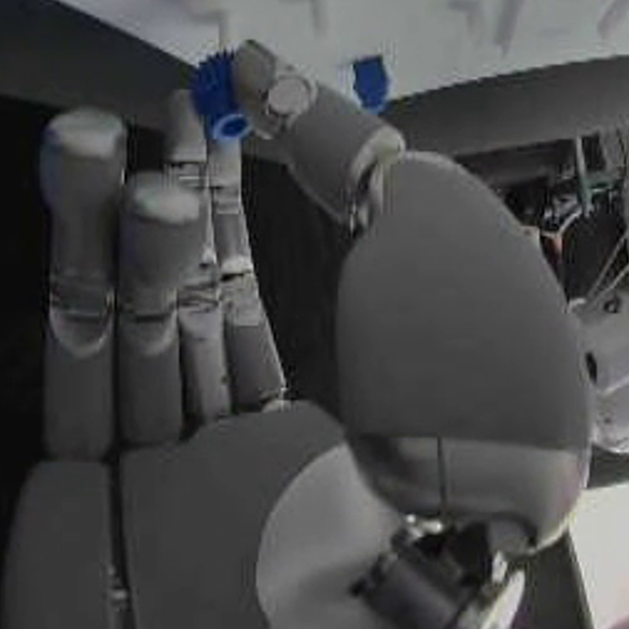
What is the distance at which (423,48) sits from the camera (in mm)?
160

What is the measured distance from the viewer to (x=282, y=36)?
13.4cm

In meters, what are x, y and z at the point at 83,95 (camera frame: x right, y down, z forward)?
(-0.150, -0.106, 0.163)

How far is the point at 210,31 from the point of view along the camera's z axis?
0.395ft

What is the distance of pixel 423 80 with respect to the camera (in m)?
0.21

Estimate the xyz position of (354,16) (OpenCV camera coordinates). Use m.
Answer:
(0.020, -0.106, 0.125)

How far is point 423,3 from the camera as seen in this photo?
0.384ft

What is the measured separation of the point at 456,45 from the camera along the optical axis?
0.16 m

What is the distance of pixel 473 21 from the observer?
129 millimetres

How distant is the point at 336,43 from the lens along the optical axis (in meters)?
0.15

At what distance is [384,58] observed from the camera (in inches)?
6.67
